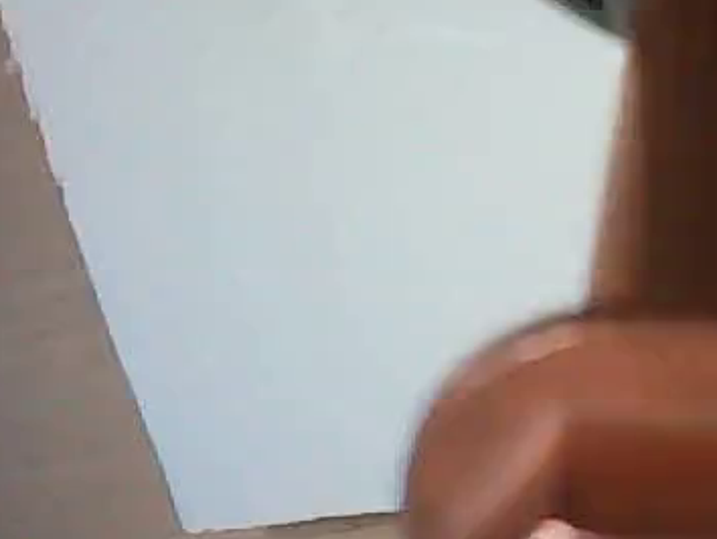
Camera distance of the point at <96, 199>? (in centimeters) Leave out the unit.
25.0
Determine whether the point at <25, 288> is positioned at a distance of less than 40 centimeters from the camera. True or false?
True.
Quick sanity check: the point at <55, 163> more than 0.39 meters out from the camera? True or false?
False.
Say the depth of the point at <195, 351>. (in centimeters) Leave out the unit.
25.4
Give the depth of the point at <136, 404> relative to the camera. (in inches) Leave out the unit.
9.8
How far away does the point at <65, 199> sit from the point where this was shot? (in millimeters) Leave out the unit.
248
